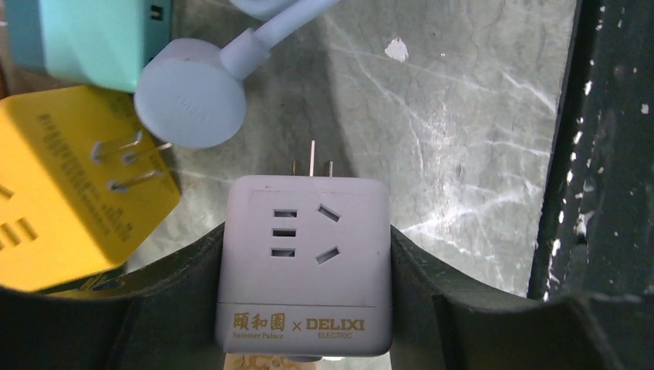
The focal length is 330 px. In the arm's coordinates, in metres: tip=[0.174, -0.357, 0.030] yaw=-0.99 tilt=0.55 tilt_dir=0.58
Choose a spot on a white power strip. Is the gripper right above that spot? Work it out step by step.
White power strip: pixel (305, 308)
Where the gripper would land: (312, 226)
Gap right in the picture ≈ 0.000 m
Gap up in the picture ≈ -0.001 m
Picture right, in the arm's axes = (cos(yaw), sin(yaw)) = (cos(-0.99), sin(-0.99)) = (0.549, -0.836)
Picture up, in the arm's axes = (-sin(yaw), cos(yaw)) = (0.836, 0.549)
Move = gap right · picture right + gap up · picture up = 0.000 · (0.549, -0.836) + (-0.001) · (0.836, 0.549) = (-0.001, -0.001) m
New position = tip + move = (0.174, -0.357) + (-0.001, -0.001) = (0.173, -0.358) m
Distance to move = √((-0.001)² + (-0.001)²) = 0.001 m
Lined up (within 0.02 m)? 0.001 < 0.02, so yes
